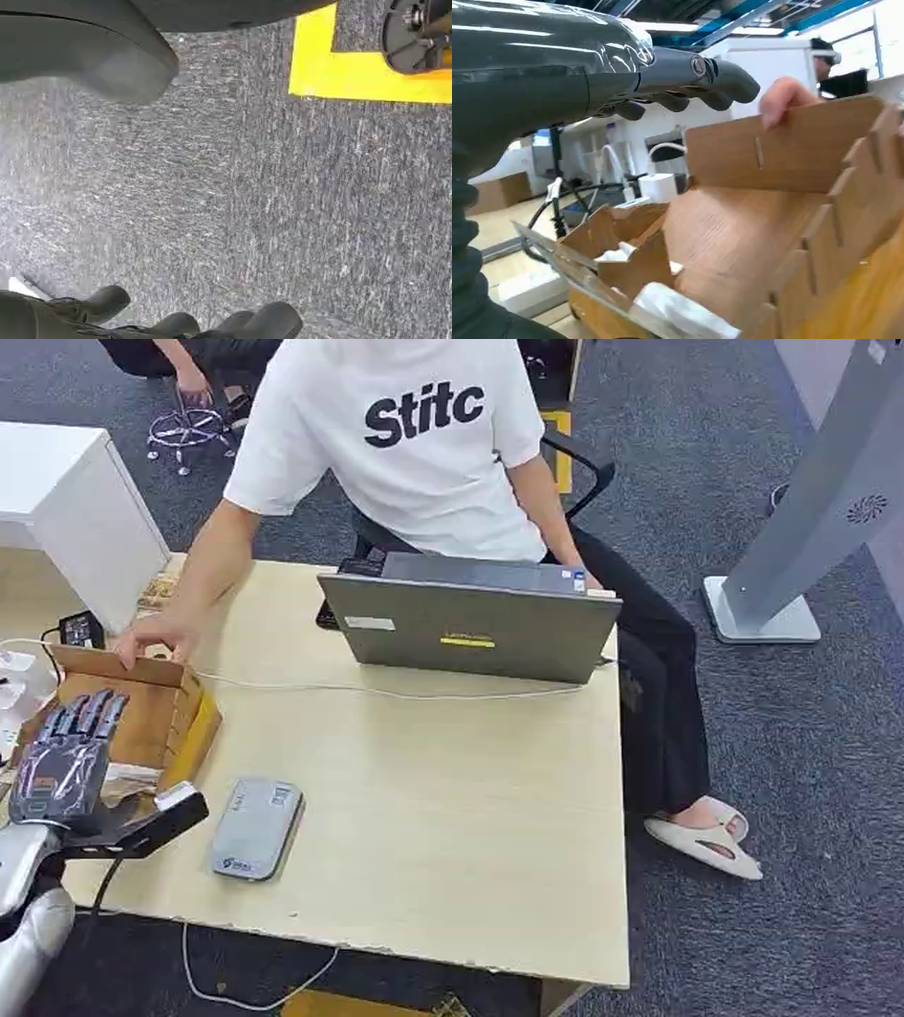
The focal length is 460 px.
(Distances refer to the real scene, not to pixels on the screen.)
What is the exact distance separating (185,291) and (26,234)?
470mm

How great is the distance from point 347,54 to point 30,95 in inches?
25.33

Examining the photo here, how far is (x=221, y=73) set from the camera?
1.973 feet

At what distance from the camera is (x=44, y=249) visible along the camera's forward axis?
89.7 centimetres

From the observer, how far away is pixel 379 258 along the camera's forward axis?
0.488 meters

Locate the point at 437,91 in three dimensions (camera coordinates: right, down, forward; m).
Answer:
(0.194, -0.071, 0.451)

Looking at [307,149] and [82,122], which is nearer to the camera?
[307,149]

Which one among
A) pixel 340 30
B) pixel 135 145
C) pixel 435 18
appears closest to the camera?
pixel 435 18

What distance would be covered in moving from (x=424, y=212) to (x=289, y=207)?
0.478 ft

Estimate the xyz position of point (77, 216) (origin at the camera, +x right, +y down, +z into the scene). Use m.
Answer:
(-0.275, 0.087, 0.814)

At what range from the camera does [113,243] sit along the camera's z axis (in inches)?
29.75

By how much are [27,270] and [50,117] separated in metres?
0.352

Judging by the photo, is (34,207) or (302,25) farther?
(34,207)

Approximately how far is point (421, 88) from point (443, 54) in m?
0.037

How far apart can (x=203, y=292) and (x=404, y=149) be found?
330 mm

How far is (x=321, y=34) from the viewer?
51.7cm

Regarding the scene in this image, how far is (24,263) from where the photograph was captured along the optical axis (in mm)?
956

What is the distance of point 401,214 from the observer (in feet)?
1.553

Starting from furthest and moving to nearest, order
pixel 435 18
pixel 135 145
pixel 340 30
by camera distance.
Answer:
pixel 135 145
pixel 340 30
pixel 435 18

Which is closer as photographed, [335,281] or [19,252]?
[335,281]

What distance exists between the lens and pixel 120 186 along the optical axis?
73.3 centimetres

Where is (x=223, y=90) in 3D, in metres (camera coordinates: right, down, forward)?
(-0.006, -0.101, 0.601)

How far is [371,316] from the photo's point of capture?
1.627 feet
